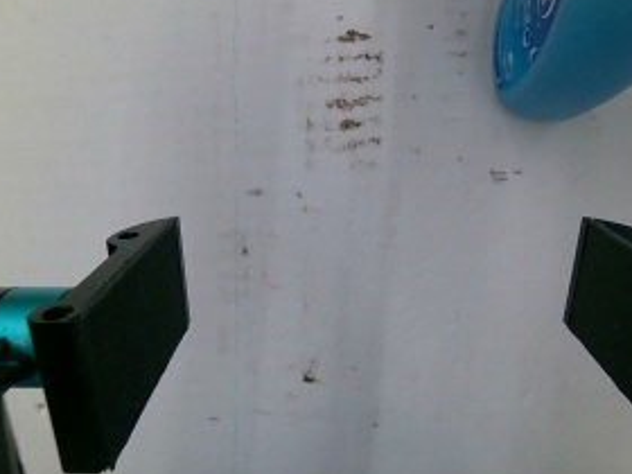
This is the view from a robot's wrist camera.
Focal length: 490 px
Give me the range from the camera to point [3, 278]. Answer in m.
Estimated at 0.282 m.
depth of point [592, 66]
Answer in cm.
About 16.3 cm from the camera.
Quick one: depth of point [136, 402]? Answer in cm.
Close to 8.5 cm.
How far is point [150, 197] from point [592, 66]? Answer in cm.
Around 21.5 cm.
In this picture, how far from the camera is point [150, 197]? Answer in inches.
10.6 in or so.
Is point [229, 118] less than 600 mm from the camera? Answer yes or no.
yes
